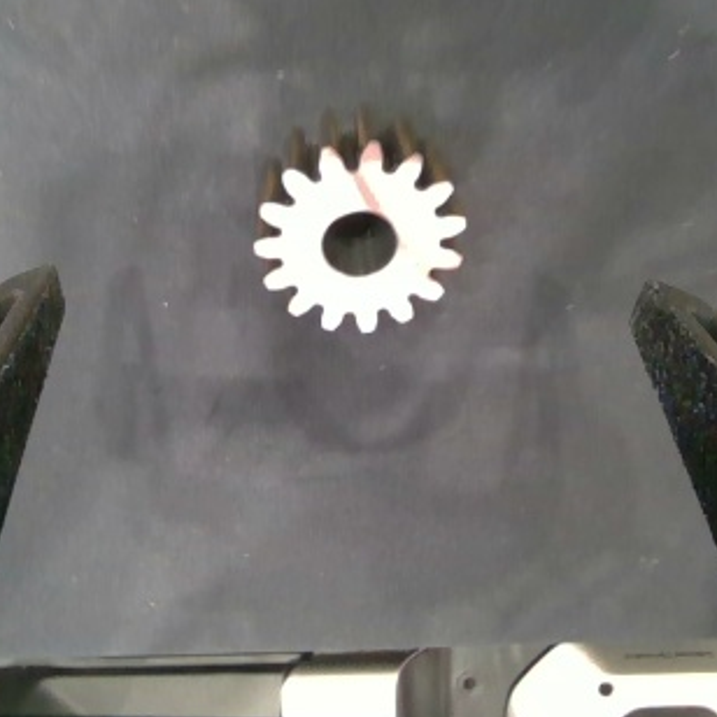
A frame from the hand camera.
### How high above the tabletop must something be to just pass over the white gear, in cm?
2.4

